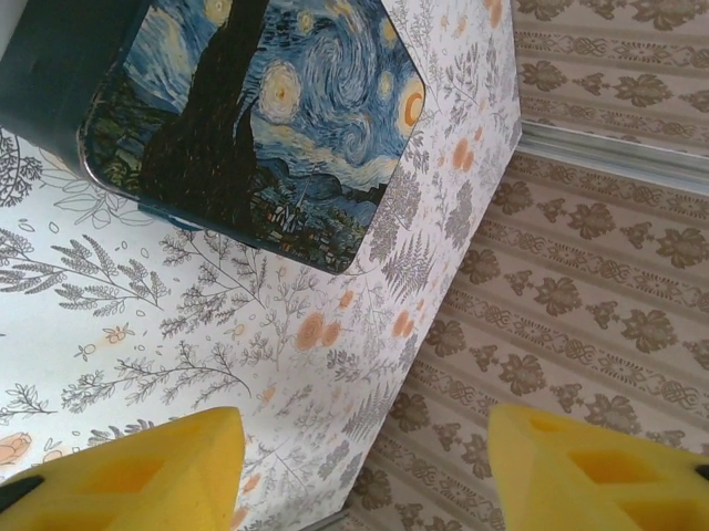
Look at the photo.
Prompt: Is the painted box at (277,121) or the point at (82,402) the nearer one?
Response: The nearer one is the painted box at (277,121).

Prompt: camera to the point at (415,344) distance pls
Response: It's roughly 688 millimeters from the lens.

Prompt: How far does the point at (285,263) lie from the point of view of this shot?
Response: The camera is 338 millimeters from the point at (285,263).

